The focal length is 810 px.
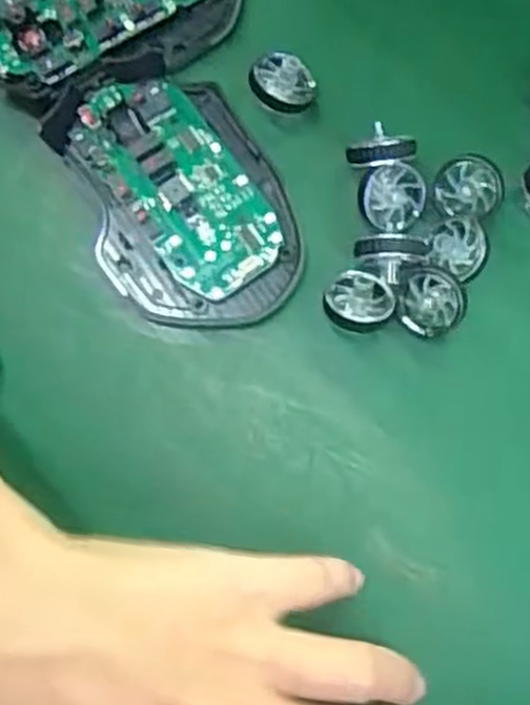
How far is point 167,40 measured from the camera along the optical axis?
34.1 cm

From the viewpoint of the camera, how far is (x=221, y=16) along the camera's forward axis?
345mm

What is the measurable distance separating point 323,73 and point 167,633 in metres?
0.229

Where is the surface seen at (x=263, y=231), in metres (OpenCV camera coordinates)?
(0.000, -0.047, 0.312)

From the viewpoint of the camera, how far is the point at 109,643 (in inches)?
8.49

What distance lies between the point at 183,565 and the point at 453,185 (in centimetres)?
17.0

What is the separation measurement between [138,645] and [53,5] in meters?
0.262

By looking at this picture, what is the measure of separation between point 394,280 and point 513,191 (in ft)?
0.198

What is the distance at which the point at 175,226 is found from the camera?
12.50 inches

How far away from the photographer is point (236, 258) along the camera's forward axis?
31.0 centimetres

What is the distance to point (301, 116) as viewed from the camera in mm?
329

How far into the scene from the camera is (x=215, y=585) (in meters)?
0.233

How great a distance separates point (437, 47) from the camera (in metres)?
0.334

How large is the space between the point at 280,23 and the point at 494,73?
0.095m

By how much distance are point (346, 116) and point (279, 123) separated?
0.092 ft

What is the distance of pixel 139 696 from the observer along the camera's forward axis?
0.214m

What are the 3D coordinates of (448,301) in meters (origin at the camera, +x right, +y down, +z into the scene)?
(0.068, -0.019, 0.293)

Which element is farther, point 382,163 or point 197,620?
point 382,163

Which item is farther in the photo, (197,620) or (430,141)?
(430,141)

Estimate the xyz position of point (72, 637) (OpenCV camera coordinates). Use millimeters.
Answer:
(-48, 72, 214)
